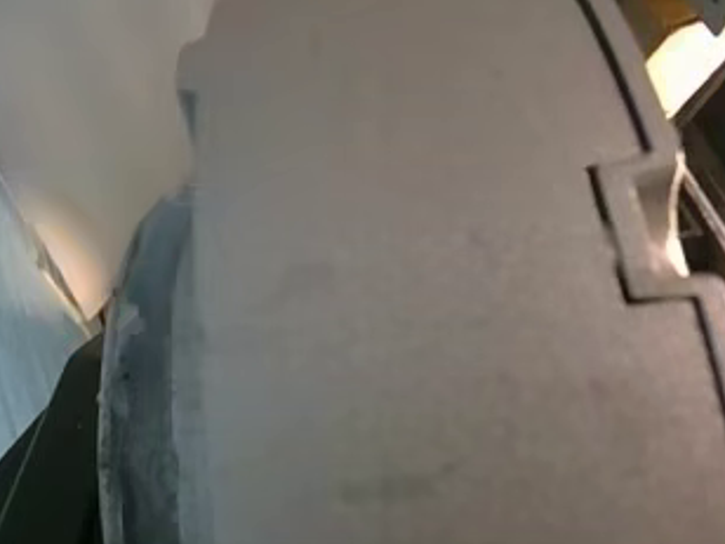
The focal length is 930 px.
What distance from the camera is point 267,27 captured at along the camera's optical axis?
0.077m

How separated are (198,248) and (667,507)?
36mm

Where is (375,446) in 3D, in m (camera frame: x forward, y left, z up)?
(0.063, -0.001, -0.012)

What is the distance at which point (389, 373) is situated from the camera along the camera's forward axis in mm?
65

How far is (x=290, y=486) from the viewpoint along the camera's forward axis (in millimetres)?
63

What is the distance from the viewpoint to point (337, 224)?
68 millimetres

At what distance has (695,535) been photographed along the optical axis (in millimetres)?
63

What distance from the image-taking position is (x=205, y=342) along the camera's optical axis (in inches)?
2.58

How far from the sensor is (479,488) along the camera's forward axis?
0.063 m

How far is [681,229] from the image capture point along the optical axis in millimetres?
73

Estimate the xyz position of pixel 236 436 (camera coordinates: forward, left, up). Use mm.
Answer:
(64, 9, -11)

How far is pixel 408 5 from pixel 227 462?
0.129 feet

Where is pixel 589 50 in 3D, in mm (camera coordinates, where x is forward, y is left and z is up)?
(72, -18, 17)

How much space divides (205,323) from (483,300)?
0.77 inches

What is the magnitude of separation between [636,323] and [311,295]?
23 mm

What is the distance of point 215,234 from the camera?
68mm

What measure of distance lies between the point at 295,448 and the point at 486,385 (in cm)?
1.4
